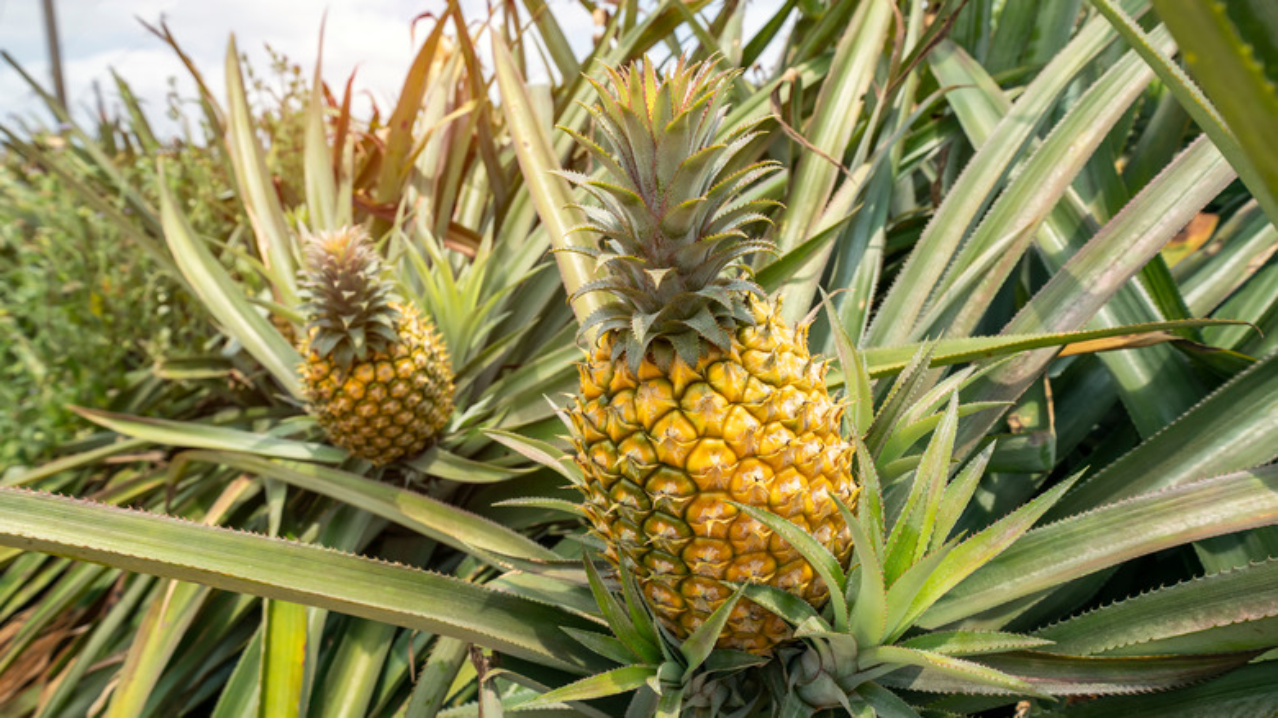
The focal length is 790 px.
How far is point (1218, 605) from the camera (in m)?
0.409
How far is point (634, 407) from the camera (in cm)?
40.7
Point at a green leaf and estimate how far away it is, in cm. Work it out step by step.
Pixel: (1013, 343)
Edges: (865, 363), (1239, 323)
Size in pixels = sqrt((1239 - 865)**2 + (363 - 323)**2) = 376 px
Actual size ~ 23.6 cm
Depth = focal length * actual size / size in pixels = 790 * 23.6 / 376 = 49.6 cm
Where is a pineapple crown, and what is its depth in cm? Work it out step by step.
Pixel: (669, 212)
Edges: (669, 71), (669, 359)
Size in pixels = 359 - 71 = 288 px
Actual size ~ 14.7 cm
Depth = focal length * actual size / size in pixels = 790 * 14.7 / 288 = 40.3 cm
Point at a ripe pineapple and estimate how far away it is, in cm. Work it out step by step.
Pixel: (697, 371)
Edges: (648, 66), (741, 646)
Size in pixels = sqrt((741 - 648)**2 + (646 - 66)**2) = 587 px
Actual size ~ 30.2 cm
Depth = focal length * actual size / size in pixels = 790 * 30.2 / 587 = 40.6 cm
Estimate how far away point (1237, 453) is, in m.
0.472
